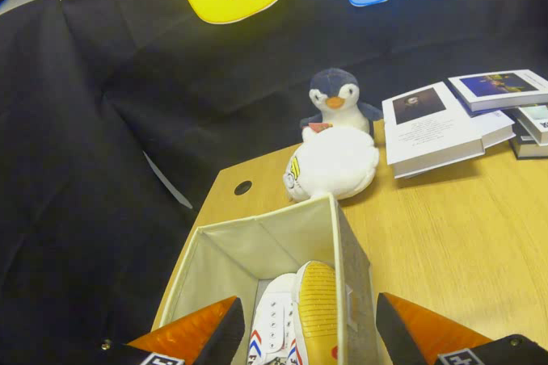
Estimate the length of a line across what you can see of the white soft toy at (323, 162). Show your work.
Real size: about 17.1 cm
Edge pixels: (287, 165), (378, 160)
Apparent size = sqrt((378 - 287)^2 + (165 - 160)^2) = 91 px
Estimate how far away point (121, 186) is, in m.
0.772
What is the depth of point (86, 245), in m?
0.593
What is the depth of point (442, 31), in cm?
51.7
